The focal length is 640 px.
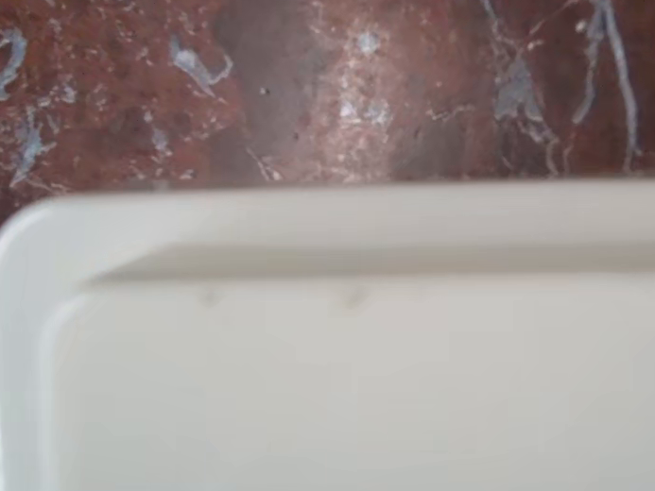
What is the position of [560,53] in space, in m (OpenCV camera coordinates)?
(0.040, -0.031, 0.101)

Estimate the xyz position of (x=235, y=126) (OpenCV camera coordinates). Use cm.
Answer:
(-1.8, -2.3, 13.2)

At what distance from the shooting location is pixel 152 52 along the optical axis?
14.0 centimetres

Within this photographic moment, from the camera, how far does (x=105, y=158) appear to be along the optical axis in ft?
0.483

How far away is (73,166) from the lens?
0.497ft

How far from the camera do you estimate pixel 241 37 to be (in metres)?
0.130

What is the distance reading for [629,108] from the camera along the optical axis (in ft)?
0.318

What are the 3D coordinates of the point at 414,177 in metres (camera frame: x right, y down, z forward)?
(0.016, -0.012, 0.115)

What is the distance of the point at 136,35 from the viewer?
141mm

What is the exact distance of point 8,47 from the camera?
159mm

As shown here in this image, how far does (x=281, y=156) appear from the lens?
0.127m

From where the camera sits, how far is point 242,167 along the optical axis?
13.2cm
